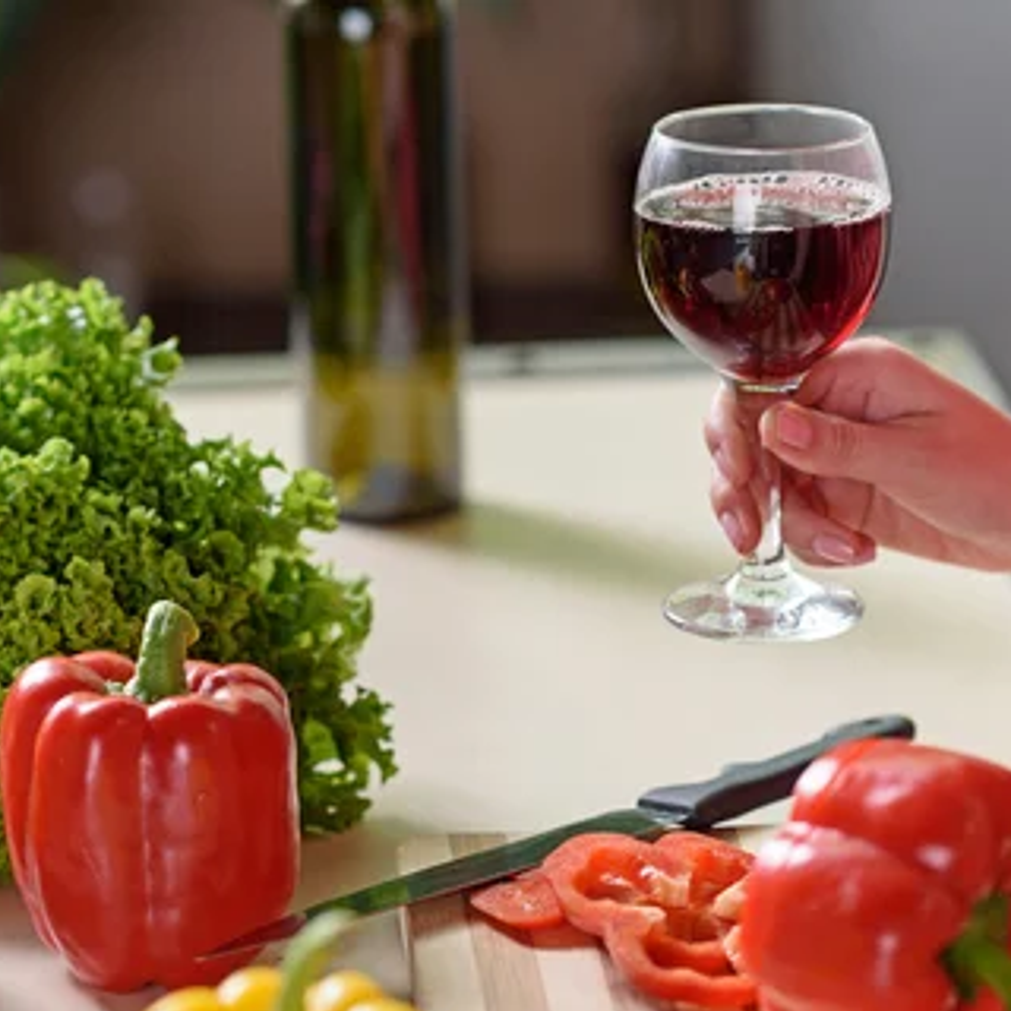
Input: Can the hand, opened 0.06 m, get around the red bell pepper at 150,807? Answer yes or no.
Output: no
Input: Edge to edge, how wide is the wine glass? In m, please.
Output: 0.06 m
Input: real length of the wine glass? In m, please.
Output: 0.16 m
Input: Measure the straight-line distance from the wine glass at 762,301 to the red bell pepper at 150,807. In m, please.
Output: 0.24 m
Input: How far off is the wine glass from whoever took this picture? In m, please.
Output: 1.25 m
Input: What's the camera depth reading for the red bell pepper at 150,807? In m, please.
Output: 1.18 m
